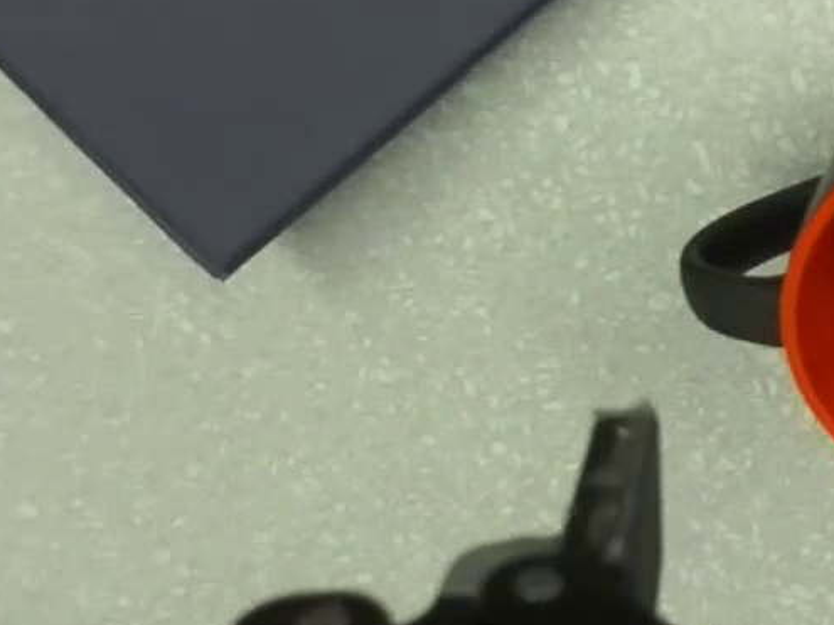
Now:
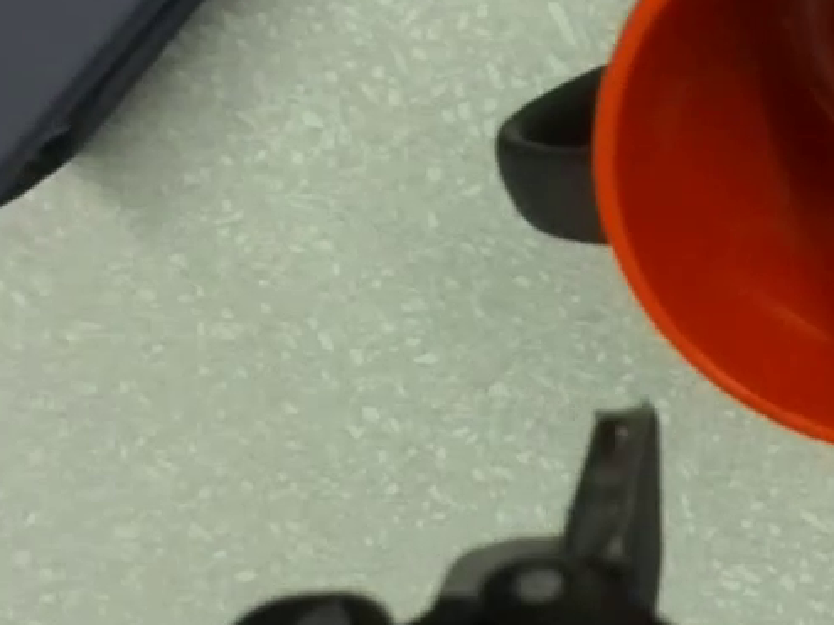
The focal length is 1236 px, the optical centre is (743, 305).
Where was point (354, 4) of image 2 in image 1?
[535, 130]
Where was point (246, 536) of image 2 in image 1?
[370, 545]
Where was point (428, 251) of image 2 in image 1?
[567, 321]
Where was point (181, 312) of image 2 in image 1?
[346, 357]
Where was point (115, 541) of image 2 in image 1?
[250, 544]
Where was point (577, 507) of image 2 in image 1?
on the gripper
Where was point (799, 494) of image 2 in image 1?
out of view
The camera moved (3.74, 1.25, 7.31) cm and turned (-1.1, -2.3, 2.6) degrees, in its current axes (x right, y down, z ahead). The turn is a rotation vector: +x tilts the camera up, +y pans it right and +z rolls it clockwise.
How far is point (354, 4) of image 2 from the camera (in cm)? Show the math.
Match in image 1: (535, 130)
Lens distortion: small
Without the rotation = (535, 130) rotated by (1.1, 2.3, -2.6) degrees = (577, 115)
Parallax in x = 577 - 354 = 223 px
Pixels from centre = 577 - 743 = -166 px
Depth = (focal length * move right - pixels from centre * move ahead) / parallax = (1236 * 3.74 - (-166) * 7.31) / 223 = (4622.64 - (-1213.46)) / 223 = 5836.1 / 223 = 26.2 cm
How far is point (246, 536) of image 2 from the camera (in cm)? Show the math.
Match in image 1: (370, 545)
Lens distortion: small
Without the rotation = (370, 545) rotated by (1.1, 2.3, -2.6) degrees = (435, 533)
Parallax in x = 435 - 246 = 189 px
Pixels from centre = 435 - 743 = -308 px
Depth = (focal length * move right - pixels from centre * move ahead) / parallax = (1236 * 3.74 - (-308) * 7.31) / 189 = (4622.64 - (-2251.48)) / 189 = 6874.12 / 189 = 36.4 cm
